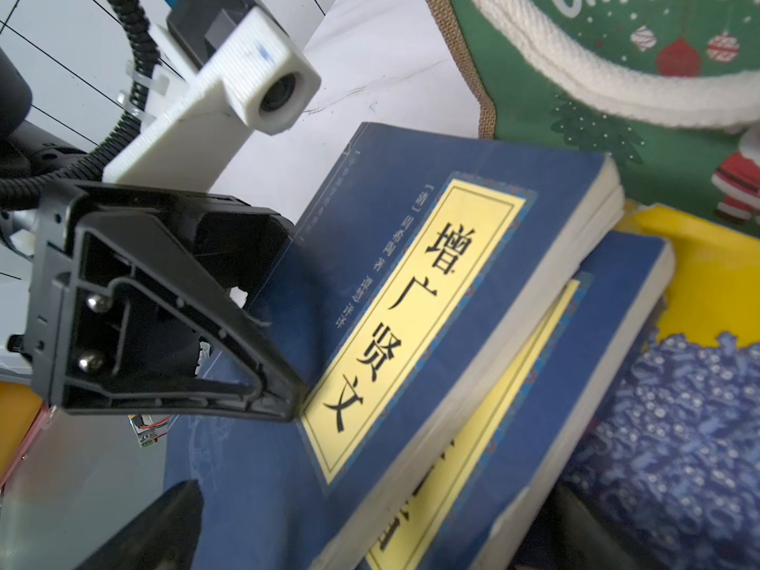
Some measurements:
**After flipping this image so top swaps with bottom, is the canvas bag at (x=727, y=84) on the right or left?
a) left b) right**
b) right

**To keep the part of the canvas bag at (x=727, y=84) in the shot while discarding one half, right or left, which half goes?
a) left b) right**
a) left

